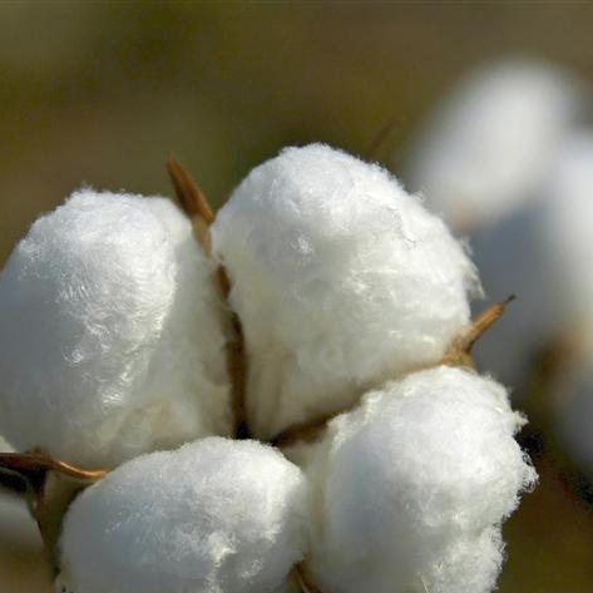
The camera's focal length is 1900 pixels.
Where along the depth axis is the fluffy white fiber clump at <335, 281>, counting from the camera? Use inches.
9.3 inches

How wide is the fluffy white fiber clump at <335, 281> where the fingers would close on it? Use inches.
1.3 inches

